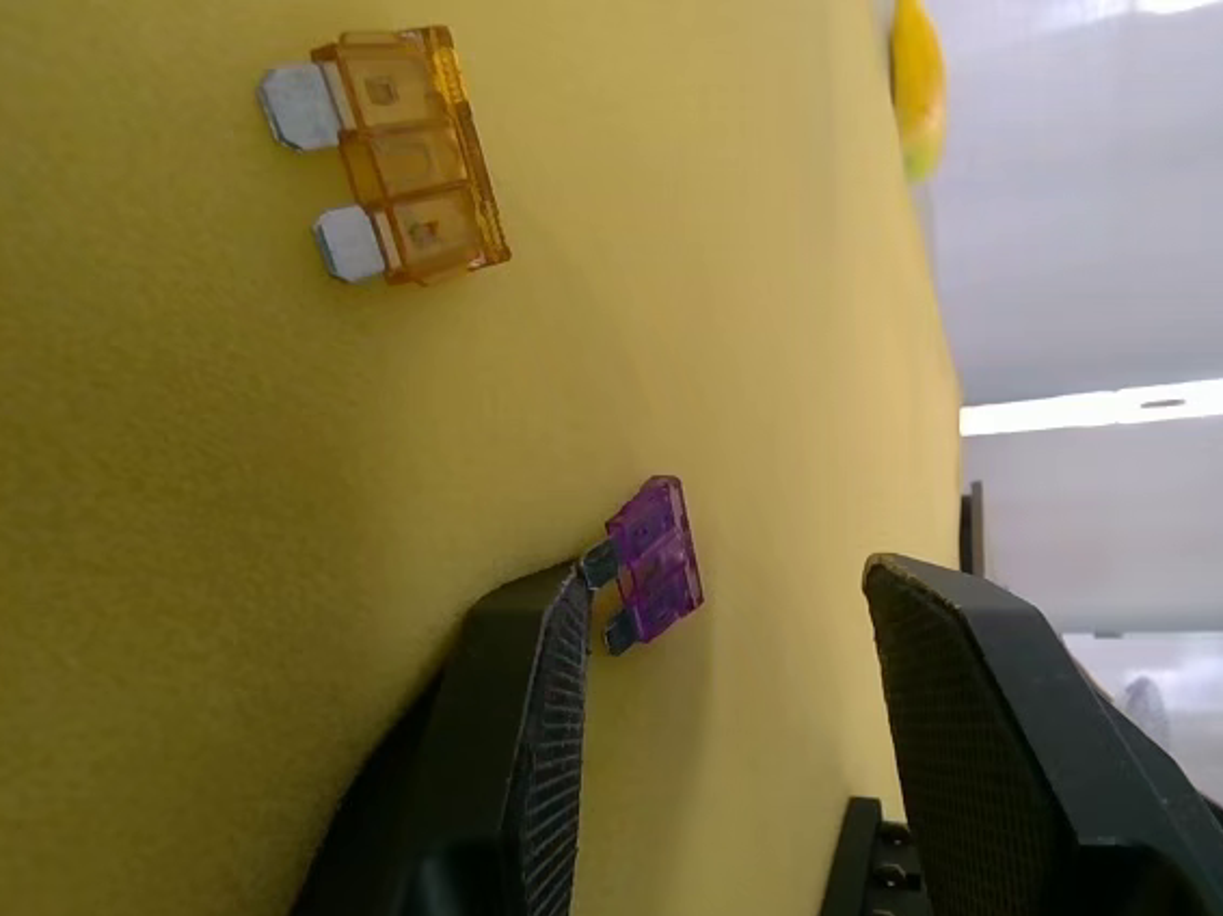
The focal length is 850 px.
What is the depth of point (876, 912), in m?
0.177
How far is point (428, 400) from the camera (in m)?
0.075
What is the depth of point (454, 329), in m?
0.078
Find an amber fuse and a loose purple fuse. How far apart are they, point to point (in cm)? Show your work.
Amber fuse: pixel (400, 158), depth ≈ 6.7 cm
Loose purple fuse: pixel (653, 567), depth ≈ 10.1 cm
Offset in the image plane ≈ 4.0 cm
Depth offset = 10.1 − 6.7 = 3.4 cm
Distance = √(offset in the image plane² + depth offset²) = √(4.0² + 3.4²) = 5.2 cm
